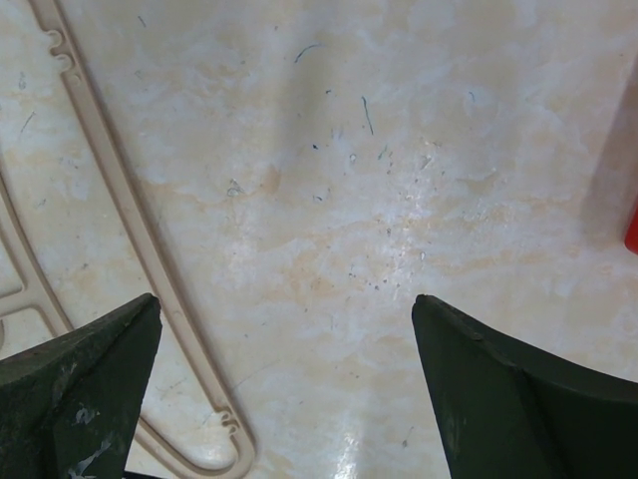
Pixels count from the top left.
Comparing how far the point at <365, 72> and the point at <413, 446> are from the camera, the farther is the point at <413, 446>.
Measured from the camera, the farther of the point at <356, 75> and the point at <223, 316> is the point at <223, 316>.
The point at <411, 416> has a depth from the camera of 0.346 m.
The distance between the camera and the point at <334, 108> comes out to 0.277 m.
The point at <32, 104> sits 0.277 m from the camera.
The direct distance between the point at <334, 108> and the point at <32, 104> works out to 0.200 m.
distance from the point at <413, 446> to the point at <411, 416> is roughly 0.030 m
